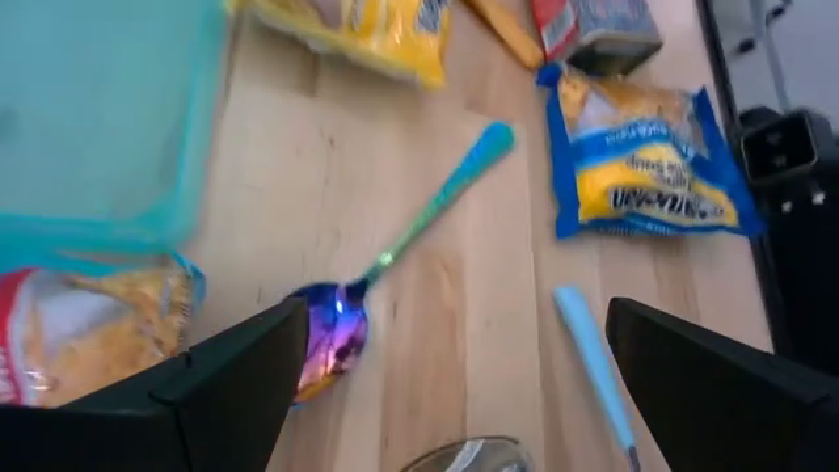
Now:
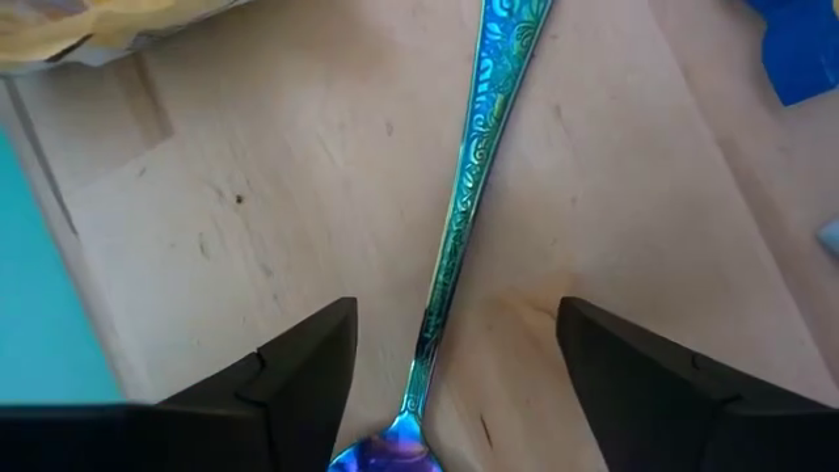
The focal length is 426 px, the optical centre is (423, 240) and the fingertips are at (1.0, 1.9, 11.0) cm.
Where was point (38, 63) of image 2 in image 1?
[290, 27]
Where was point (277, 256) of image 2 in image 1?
[335, 178]
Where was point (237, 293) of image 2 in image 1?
[305, 181]
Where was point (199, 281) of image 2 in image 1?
[287, 164]
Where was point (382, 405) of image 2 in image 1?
[352, 268]
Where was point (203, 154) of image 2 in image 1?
[324, 115]
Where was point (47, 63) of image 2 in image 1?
[293, 30]
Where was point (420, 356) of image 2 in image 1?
[388, 253]
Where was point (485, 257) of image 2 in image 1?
[434, 232]
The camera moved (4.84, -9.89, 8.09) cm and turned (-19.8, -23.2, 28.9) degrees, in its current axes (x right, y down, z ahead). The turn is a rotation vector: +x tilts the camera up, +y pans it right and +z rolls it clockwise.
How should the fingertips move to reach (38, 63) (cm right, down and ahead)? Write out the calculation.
Same point in image 1: (290, 27)
Lens distortion: small
With the camera's turn undone = (290, 27) rotated by (19.8, 23.2, -28.9) degrees = (315, -93)
Shift in x = 315 - 38 = 277 px
Pixels from centre = 315 - 423 = -108 px
Depth = (focal length · move right - pixels from centre · move ahead) / shift = (426 · 4.84 - (-108) · 8.09) / 277 = (2061.84 - (-873.72)) / 277 = 2935.56 / 277 = 10.6 cm
Right of the camera ≈ -9.7 cm
Down from the camera ≈ -4.5 cm
Offset = (right, down, depth) - fingertips = (-9.7, -4.5, 10.6) - (1.0, 1.9, 11.0) = (-10.7, -6.4, -0.4) cm
Between the fingers? no
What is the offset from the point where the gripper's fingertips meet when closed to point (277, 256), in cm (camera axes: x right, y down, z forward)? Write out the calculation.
Same point in image 1: (335, 178)
Lens distortion: small
With the camera's turn undone = (335, 178) rotated by (19.8, 23.2, -28.9) degrees = (443, 32)
Shift in y = 32 - 256 = -224 px
Pixels from centre = 32 - 240 = -208 px
Depth = (focal length · move down - pixels from centre · move ahead) / shift = (426 · (-9.89) - (-208) · 8.09) / (-224) = (-4213.14 - (-1682.72)) / (-224) = -2530.42 / (-224) = 11.3 cm
Right of the camera = (x - centre x) · depth / focal length = (277 - 423) · 11.3 / 426 = -3.9 cm
Down from the camera = (y - centre y) · depth / focal length = (256 - 240) · 11.3 / 426 = 0.4 cm
Offset = (right, down, depth) - fingertips = (-3.9, 0.4, 11.3) - (1.0, 1.9, 11.0) = (-4.9, -1.5, 0.3) cm
Between the fingers? maybe
